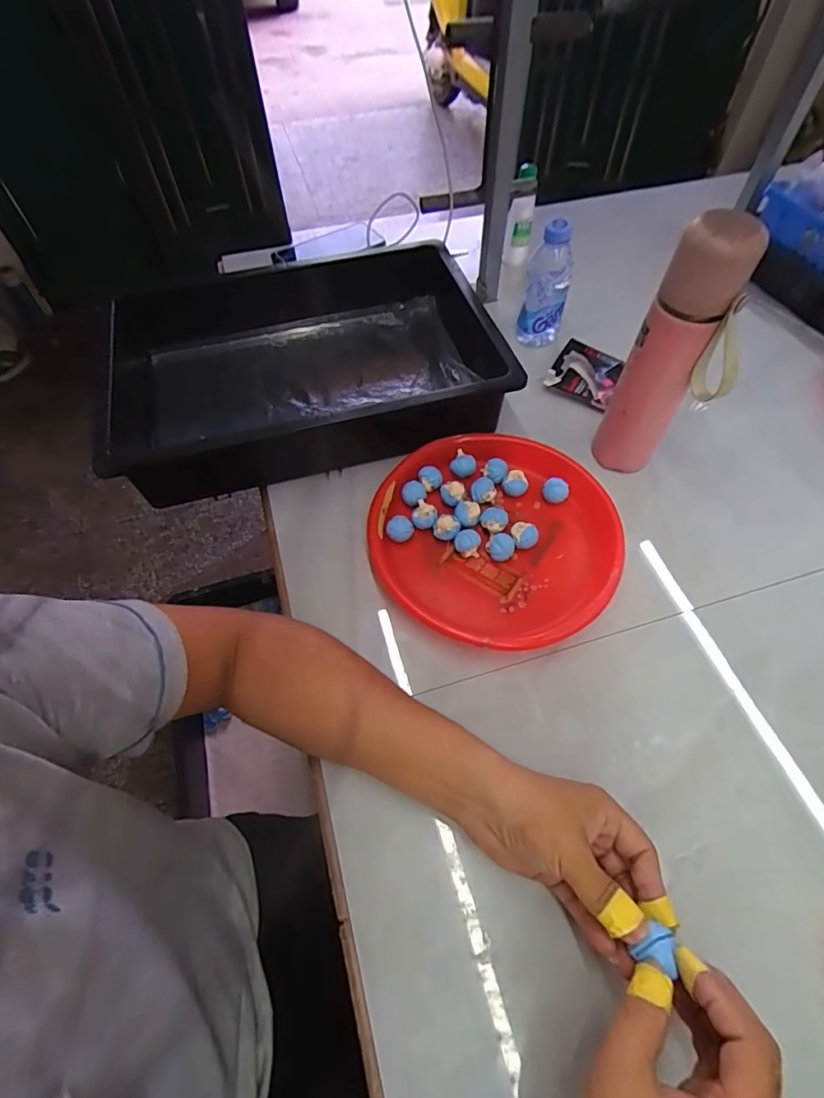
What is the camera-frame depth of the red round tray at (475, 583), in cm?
52.4
